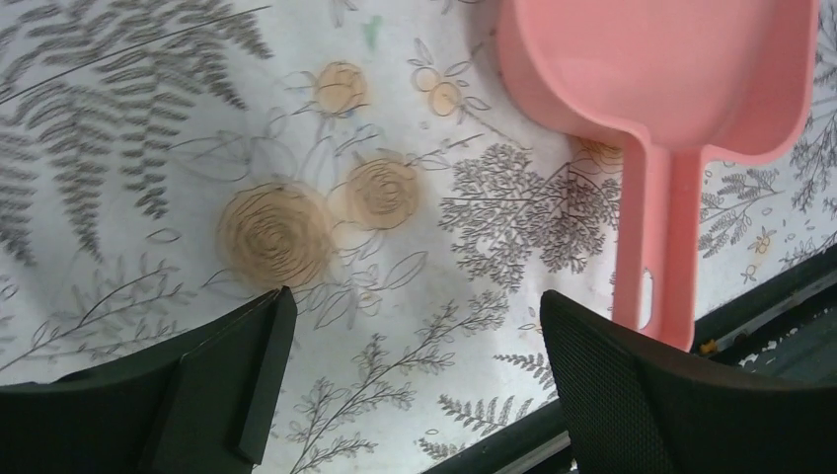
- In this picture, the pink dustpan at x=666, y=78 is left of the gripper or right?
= right
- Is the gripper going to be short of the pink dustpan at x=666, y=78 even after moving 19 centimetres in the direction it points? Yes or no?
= no
